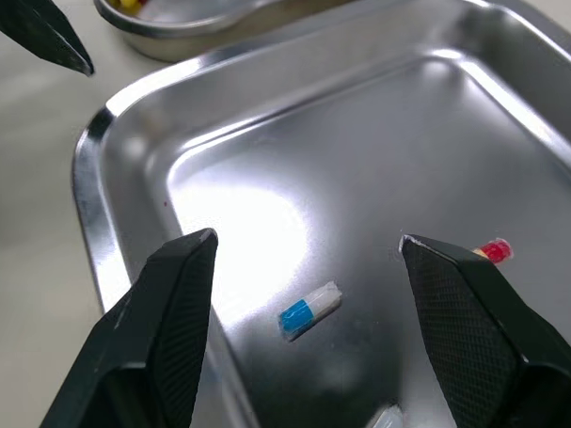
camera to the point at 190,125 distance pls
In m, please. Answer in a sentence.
The camera is separated from the point at 190,125 by 0.17 metres.
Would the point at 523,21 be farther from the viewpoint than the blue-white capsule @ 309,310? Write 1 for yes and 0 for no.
1
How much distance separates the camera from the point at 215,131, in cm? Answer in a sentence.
The point at 215,131 is at a depth of 17 centimetres.
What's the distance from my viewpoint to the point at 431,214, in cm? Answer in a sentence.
The distance from the camera to the point at 431,214 is 15 centimetres.
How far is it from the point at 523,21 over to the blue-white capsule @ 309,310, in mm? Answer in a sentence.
A string stretched from the point at 523,21 to the blue-white capsule @ 309,310 would measure 161 millimetres.
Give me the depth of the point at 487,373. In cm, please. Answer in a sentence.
The point at 487,373 appears at a camera distance of 6 centimetres.
